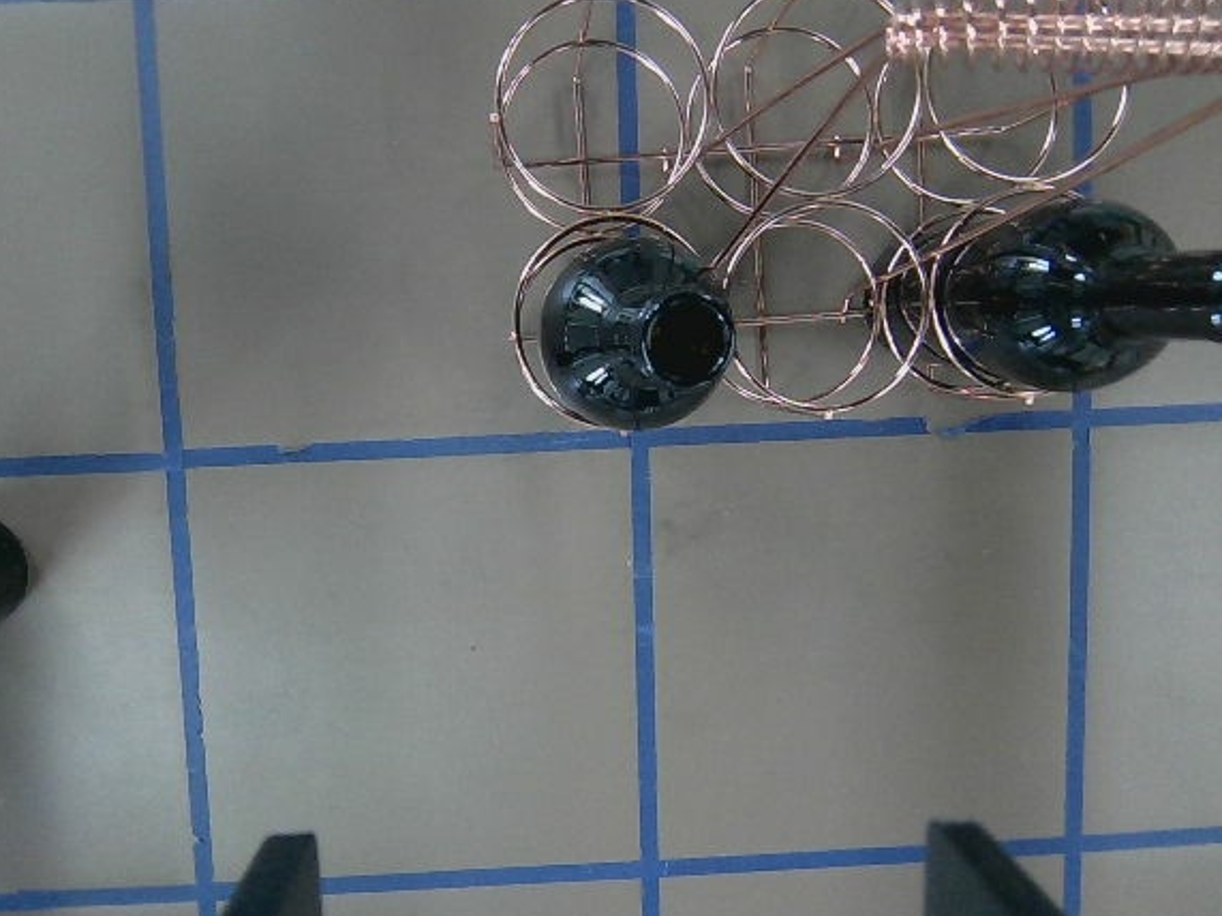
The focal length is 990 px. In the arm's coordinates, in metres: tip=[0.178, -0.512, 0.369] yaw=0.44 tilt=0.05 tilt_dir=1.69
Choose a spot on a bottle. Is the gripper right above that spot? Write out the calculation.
Bottle: pixel (638, 332)
Going straight down, the gripper lands at: (556, 562)
Gap right in the image ≈ 0.017 m
Gap up in the image ≈ 0.096 m
Image right, in the arm's axes = (cos(yaw), sin(yaw)) = (cos(0.44), sin(0.44)) = (0.905, 0.426)
Image up, in the arm's axes = (-sin(yaw), cos(yaw)) = (-0.426, 0.905)
Move = gap right * image right + gap up * image up = 0.017 * (0.905, 0.426) + 0.096 * (-0.426, 0.905) = (-0.026, 0.094) m
New position = tip + move = (0.178, -0.512) + (-0.026, 0.094) = (0.152, -0.418) m
Distance to move = sqrt((-0.026)^2 + 0.094^2) = 0.098 m
Lined up (within 0.02 m)? 0.098 >= 0.02, so no
